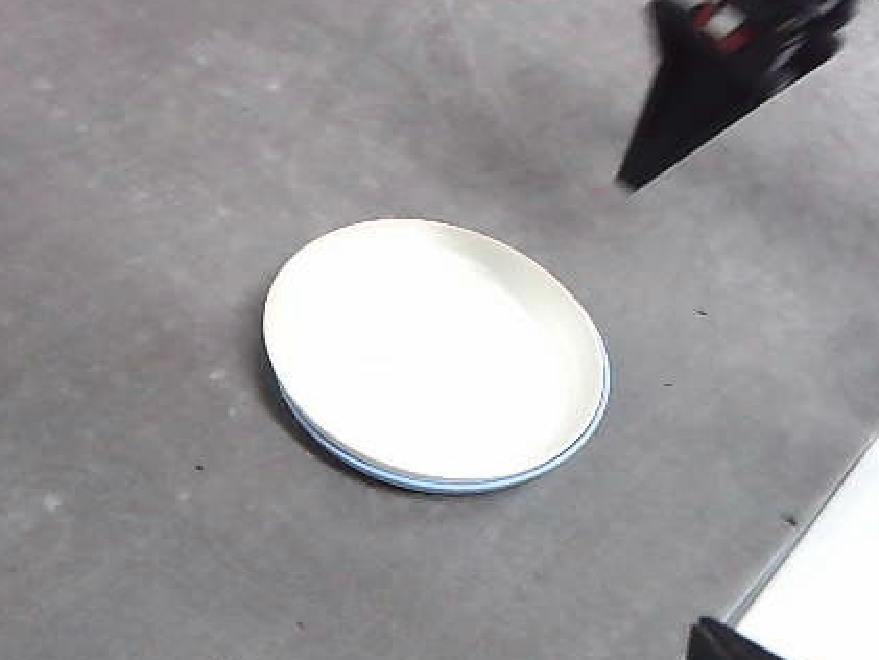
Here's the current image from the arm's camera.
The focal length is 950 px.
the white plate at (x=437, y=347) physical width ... 19.9 centimetres
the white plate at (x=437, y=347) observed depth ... 57.8 centimetres
